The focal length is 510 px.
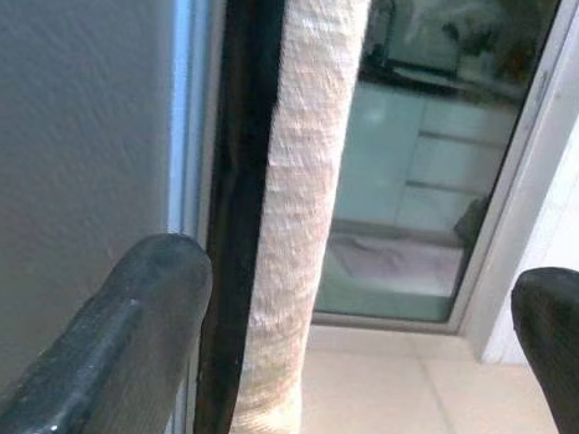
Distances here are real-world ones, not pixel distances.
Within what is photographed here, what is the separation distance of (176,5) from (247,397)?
0.332ft

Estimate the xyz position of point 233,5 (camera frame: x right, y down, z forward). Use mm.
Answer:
(-11, -43, 106)

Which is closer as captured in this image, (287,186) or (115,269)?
(115,269)

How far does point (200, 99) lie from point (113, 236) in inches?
1.63

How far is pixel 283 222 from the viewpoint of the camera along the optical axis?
4.75 inches

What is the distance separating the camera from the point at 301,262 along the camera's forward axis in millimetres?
128

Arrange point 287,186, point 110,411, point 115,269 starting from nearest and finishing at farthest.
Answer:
point 110,411 < point 115,269 < point 287,186

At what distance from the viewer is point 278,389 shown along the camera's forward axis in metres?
0.145

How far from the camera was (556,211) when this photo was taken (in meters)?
1.132

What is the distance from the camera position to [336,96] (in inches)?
4.45

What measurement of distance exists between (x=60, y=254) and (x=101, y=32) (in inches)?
2.12

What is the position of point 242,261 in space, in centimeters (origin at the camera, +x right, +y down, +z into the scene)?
(-1.1, 1.1, 12.4)

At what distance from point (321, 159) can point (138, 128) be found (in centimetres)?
4.2

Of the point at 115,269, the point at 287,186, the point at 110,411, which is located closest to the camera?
the point at 110,411

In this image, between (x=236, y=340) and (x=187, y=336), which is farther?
(x=236, y=340)

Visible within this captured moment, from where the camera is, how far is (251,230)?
120 mm

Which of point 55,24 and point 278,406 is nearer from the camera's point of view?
point 55,24

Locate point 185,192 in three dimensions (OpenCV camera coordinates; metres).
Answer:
(-0.024, -0.005, 0.122)

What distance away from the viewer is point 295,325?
137mm

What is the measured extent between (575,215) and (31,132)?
125.7cm

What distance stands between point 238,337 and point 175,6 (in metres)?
0.080

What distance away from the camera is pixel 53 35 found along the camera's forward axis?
0.346 ft

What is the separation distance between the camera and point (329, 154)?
0.118m
